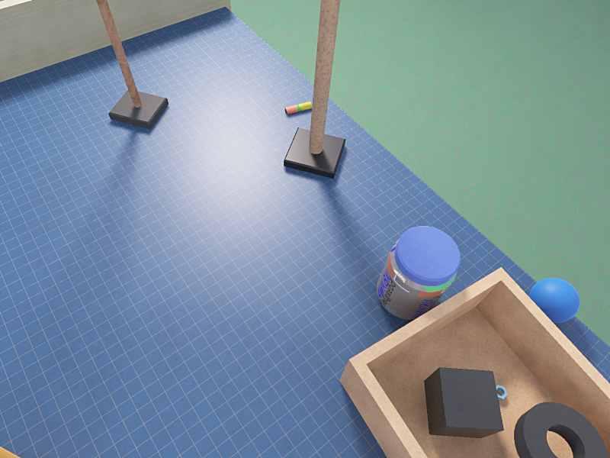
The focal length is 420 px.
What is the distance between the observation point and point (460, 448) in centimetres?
42.6

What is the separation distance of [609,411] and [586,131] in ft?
5.09

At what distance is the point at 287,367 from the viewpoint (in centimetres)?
46.4

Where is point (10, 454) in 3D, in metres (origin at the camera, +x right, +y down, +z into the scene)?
(-0.248, 0.190, 0.358)

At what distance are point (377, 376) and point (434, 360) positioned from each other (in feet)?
0.22

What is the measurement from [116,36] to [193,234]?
0.919 feet

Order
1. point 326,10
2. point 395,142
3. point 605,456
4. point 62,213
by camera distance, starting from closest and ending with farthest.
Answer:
point 605,456 → point 326,10 → point 62,213 → point 395,142

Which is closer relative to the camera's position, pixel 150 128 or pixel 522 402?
pixel 522 402

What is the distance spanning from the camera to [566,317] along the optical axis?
1.562 feet

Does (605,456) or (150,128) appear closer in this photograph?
(605,456)

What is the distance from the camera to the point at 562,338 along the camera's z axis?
1.376 ft

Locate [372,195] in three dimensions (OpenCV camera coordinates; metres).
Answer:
(0.096, -0.048, 0.603)

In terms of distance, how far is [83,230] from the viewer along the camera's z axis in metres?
0.55

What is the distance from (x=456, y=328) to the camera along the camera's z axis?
19.51 inches

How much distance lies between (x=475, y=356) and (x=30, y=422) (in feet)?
1.54

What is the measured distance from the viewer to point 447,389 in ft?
1.33

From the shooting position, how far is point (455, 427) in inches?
15.39
